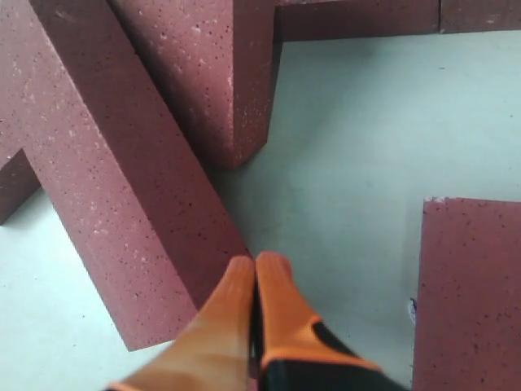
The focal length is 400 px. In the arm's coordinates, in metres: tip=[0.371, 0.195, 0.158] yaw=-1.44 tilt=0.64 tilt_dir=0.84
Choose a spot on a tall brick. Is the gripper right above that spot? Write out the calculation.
Tall brick: pixel (205, 50)
Going straight down, the gripper lands at: (361, 252)
Error right in the image ~ -0.070 m
Error up in the image ~ 0.115 m
Image right, in the arm's axes = (cos(yaw), sin(yaw)) = (cos(-1.44), sin(-1.44)) = (0.130, -0.991)
Image up, in the arm's axes = (-sin(yaw), cos(yaw)) = (0.991, 0.130)
Move = error right * image right + error up * image up = -0.070 * (0.130, -0.991) + 0.115 * (0.991, 0.130) = (0.105, 0.084) m
New position = tip + move = (0.371, 0.195) + (0.105, 0.084) = (0.476, 0.279) m
Length of the move = sqrt(0.105**2 + 0.084**2) = 0.134 m
Lined up (within 0.02 m)? 0.134 >= 0.02, so no
